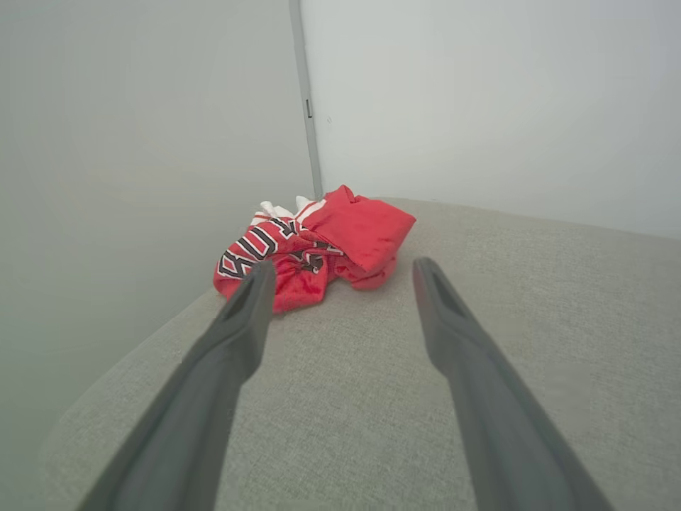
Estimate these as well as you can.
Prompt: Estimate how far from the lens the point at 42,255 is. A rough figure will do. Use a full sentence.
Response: The camera's distance to the point at 42,255 comes out to 43 cm.

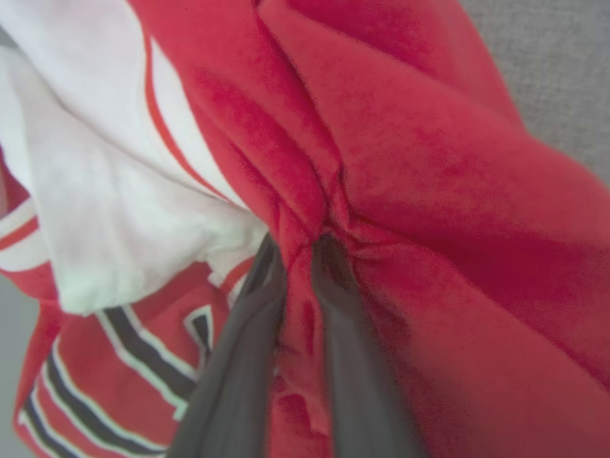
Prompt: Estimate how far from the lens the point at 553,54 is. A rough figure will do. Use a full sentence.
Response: The camera's distance to the point at 553,54 comes out to 11 cm.

